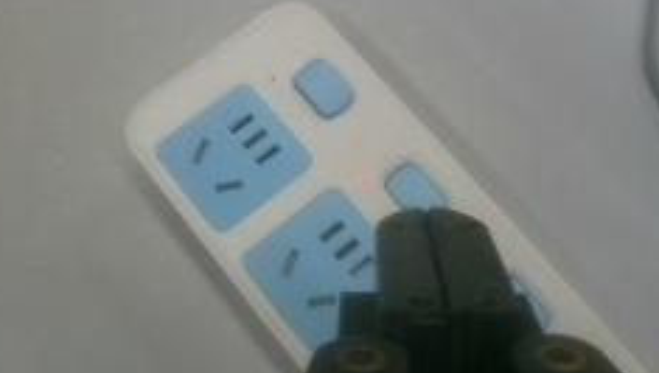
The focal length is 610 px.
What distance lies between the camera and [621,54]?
0.21 m

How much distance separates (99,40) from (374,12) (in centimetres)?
9.8

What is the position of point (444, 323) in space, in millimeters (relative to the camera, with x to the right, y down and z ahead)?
(16, 19, 82)

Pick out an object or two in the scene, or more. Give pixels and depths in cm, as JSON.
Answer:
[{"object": "power strip", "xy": [340, 203], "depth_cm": 17.1}]

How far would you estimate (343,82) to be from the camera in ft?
0.59

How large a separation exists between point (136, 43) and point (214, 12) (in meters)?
0.03

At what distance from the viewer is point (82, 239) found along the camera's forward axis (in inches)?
8.00

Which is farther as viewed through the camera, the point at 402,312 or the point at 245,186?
the point at 245,186

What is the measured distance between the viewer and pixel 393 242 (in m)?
0.11

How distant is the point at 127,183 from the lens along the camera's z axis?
0.681ft

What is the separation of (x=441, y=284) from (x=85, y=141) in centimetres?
16.1

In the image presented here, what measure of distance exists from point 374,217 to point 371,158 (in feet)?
0.06

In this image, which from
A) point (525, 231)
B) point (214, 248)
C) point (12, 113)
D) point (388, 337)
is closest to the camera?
point (388, 337)

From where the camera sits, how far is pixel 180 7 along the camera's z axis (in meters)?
0.23

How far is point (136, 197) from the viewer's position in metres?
0.21

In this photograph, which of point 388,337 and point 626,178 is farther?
point 626,178

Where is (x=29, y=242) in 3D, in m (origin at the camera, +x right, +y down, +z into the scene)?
(-0.097, 0.018, 0.204)

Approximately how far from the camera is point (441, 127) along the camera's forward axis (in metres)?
0.21
